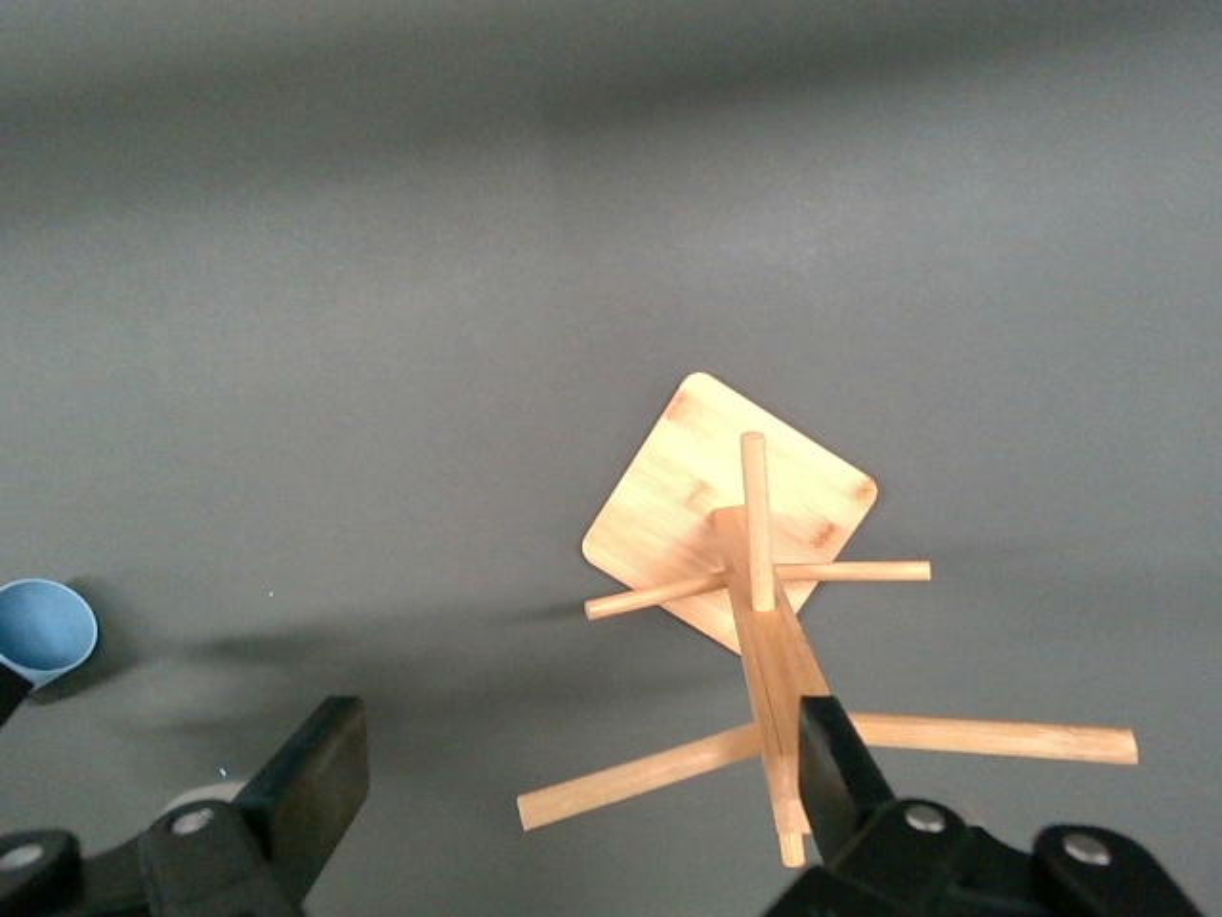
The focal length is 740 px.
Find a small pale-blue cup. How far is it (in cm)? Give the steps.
Pixel: (48, 625)
Edges: (48, 581), (48, 682)
Size in pixels = 682 − 581 = 101 px
Real size ≈ 7.6 cm
Distance = focal length × real size / size in pixels = 740 × 7.6 / 101 = 55.7 cm
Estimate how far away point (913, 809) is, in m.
0.107
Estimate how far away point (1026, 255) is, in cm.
51.0
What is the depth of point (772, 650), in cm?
28.0
